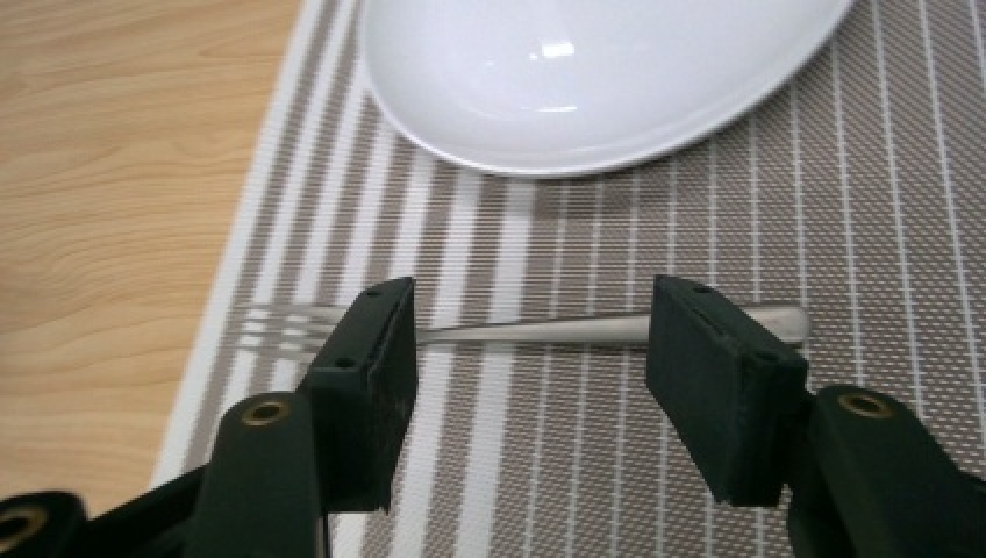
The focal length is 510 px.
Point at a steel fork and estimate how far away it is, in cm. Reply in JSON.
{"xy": [582, 326], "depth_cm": 16.9}
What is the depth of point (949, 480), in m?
0.05
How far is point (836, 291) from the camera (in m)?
0.15
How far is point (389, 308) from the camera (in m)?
0.09
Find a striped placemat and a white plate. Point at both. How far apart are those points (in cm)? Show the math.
Striped placemat: pixel (884, 289), depth: about 14.6 cm
White plate: pixel (582, 70), depth: about 20.3 cm
Difference in the image plane: about 11.7 cm
Depth difference = 20.3 - 14.6 = 5.7 cm
Distance = sqrt(difference in the image plane^2 + depth difference^2) = sqrt(11.7^2 + 5.7^2) = 13.0 cm
